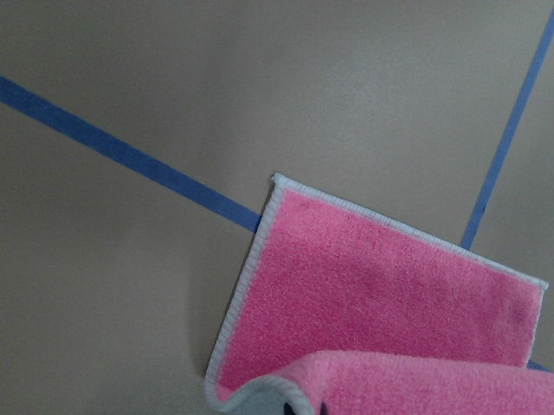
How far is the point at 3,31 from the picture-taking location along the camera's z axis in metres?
0.18

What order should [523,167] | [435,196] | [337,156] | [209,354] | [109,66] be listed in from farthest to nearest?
[523,167] → [435,196] → [337,156] → [209,354] → [109,66]

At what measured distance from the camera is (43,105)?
0.18 metres

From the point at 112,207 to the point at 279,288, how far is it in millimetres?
98

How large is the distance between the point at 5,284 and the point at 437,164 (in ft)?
0.83

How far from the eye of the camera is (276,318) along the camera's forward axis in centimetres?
22.6

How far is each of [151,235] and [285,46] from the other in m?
0.13

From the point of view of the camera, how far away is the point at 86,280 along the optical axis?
0.631ft

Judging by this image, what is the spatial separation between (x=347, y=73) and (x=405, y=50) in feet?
0.15

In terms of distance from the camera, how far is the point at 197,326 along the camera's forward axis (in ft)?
0.70

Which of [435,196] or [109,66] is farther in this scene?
[435,196]

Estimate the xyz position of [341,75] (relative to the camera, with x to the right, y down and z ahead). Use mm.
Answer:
(38, -80, 239)

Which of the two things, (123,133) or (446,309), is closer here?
(123,133)

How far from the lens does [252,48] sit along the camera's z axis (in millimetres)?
218

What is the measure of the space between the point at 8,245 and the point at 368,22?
22.8 cm

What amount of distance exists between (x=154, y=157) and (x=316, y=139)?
0.09 meters

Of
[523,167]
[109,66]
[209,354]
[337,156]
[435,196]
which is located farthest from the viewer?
[523,167]

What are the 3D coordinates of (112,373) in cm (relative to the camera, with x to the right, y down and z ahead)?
(-8.1, 8.1, 19.8)

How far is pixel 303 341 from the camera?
0.23 meters

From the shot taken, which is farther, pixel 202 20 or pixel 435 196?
pixel 435 196

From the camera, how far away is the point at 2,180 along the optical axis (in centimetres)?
17.8

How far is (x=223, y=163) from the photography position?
0.705 feet

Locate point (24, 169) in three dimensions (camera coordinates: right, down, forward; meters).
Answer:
(-0.114, -0.018, 0.181)
